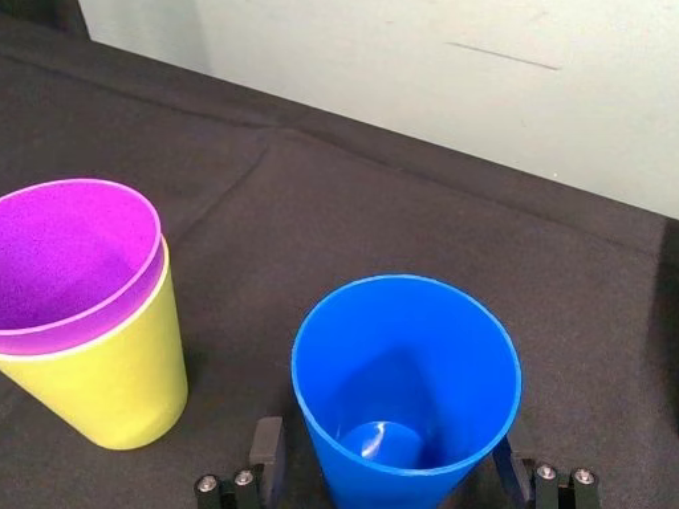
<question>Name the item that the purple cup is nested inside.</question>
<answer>The purple cup is nested inside a yellow cup.</answer>
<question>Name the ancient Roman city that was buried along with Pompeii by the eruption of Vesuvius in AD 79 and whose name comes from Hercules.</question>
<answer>Herculaneum</answer>
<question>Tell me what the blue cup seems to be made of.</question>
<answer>The blue cup seems to be made of plastic.</answer>
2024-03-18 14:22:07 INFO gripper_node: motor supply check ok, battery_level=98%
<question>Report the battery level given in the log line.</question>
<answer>The battery level is 98%.</answer>
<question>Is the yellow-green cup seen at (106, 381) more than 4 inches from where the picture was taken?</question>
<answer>Yes.</answer>
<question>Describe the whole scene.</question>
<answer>A blue cup sits between the black fingers of a gripper, over a dark cloth-like surface. To the left, a purple cup is stacked inside a yellow one. A pale, plain wall or panel runs across the top right.</answer>
